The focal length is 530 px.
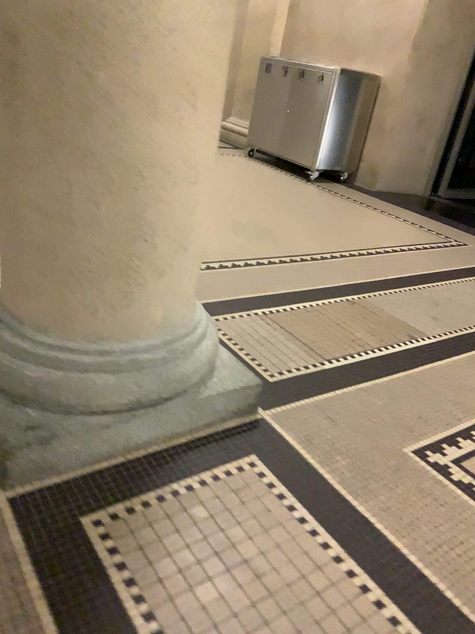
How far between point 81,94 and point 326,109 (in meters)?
4.21

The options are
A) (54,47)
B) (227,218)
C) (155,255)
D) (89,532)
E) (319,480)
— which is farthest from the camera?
(227,218)

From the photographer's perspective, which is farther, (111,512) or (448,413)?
(448,413)

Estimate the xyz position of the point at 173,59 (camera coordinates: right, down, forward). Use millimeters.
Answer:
(-127, -503, 1058)

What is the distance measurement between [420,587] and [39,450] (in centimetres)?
88

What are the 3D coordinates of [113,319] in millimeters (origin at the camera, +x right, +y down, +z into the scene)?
(-296, 23, 1271)

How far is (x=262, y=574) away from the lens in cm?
108

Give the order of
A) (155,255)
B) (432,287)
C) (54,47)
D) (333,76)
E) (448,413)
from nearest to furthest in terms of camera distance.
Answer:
(54,47) → (155,255) → (448,413) → (432,287) → (333,76)

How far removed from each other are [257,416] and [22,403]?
660 millimetres

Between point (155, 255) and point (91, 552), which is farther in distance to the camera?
point (155, 255)

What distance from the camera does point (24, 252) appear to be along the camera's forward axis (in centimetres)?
122

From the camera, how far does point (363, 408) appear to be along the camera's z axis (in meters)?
1.70

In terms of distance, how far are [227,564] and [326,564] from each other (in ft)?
0.71

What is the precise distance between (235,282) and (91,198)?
4.59ft

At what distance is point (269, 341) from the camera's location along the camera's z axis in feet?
6.57

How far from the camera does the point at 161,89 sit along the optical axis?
1.07m

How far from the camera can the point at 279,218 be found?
3.68 meters

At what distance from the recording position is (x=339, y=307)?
2.43m

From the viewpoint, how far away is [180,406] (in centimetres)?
140

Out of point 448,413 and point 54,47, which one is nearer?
point 54,47

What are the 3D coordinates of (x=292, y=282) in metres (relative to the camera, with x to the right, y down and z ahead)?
(0.28, -0.14, 2.62)

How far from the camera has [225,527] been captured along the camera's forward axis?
1.17 m

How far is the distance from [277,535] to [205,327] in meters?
0.62
